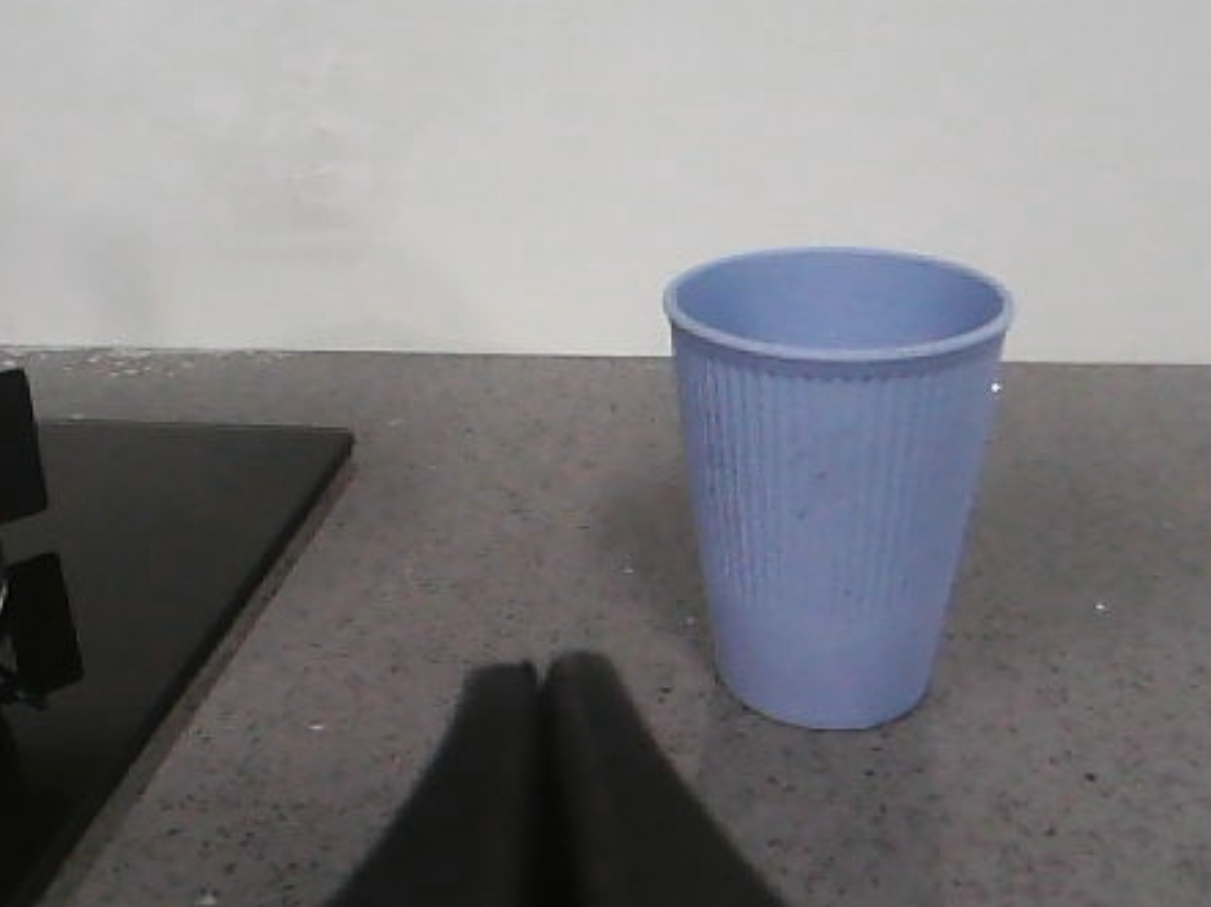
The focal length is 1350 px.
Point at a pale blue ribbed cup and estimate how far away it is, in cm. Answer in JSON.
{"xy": [834, 368], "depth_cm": 28.5}
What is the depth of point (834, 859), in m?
0.30
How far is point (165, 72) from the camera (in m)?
0.57
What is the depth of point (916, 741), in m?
0.33
